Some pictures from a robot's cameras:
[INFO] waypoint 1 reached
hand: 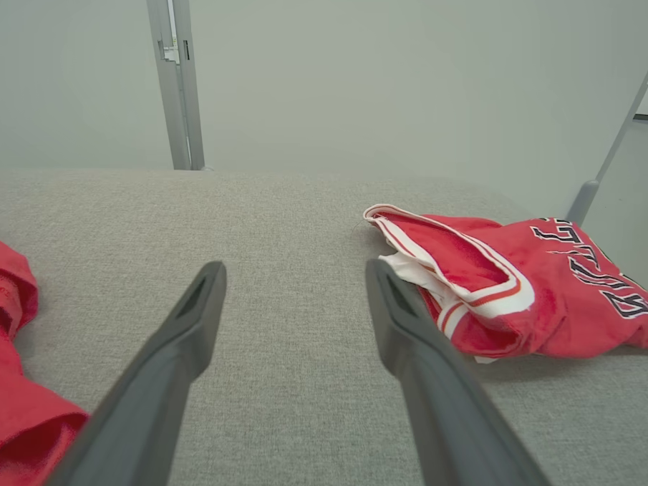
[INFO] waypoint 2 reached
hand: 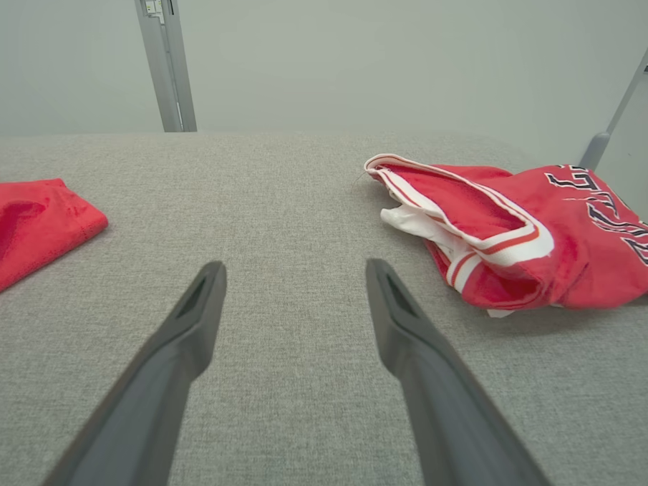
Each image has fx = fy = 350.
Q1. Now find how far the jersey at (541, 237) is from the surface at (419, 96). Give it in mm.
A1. 677

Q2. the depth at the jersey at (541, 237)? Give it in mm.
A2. 194

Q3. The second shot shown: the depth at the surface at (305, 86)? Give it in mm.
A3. 740

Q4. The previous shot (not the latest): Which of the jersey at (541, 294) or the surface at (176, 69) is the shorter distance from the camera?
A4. jersey at (541, 294)

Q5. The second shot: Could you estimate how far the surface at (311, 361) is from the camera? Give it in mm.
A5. 189

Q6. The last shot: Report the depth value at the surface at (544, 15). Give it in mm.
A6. 719

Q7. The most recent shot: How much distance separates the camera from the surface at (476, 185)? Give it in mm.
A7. 272

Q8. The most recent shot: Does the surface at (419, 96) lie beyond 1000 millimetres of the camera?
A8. no

